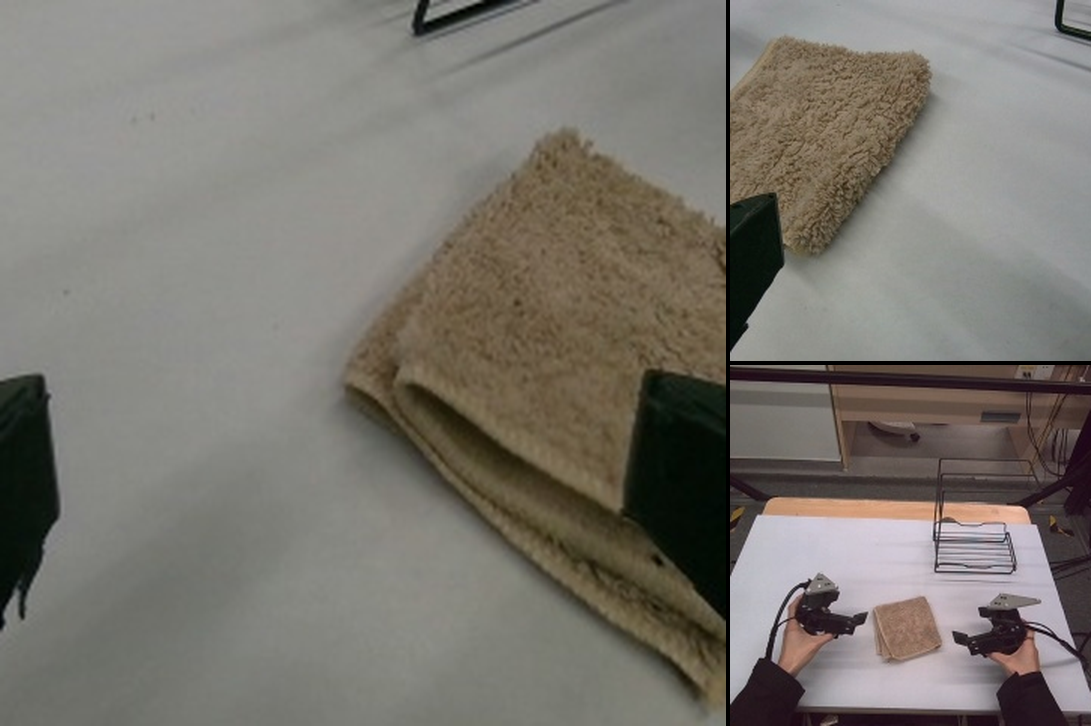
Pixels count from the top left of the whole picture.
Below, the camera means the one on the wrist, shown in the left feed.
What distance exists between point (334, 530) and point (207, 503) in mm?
31

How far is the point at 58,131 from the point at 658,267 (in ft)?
0.636

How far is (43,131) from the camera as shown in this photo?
0.661 ft

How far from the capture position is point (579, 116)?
0.278 metres

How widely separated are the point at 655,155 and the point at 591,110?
0.103ft

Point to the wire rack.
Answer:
(455, 16)

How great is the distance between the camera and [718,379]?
0.189 metres

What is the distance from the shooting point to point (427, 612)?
151 millimetres

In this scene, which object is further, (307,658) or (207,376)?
(207,376)

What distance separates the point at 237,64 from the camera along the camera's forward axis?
24.5cm

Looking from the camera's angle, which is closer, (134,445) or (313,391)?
(134,445)

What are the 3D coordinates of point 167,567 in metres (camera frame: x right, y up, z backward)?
(-0.043, -0.045, -0.140)

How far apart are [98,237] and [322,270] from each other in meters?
0.067

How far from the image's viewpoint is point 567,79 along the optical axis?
0.956 ft

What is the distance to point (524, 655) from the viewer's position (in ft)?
0.497

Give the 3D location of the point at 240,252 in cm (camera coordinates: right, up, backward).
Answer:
(-3.7, 3.3, -19.4)

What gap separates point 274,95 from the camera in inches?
9.45
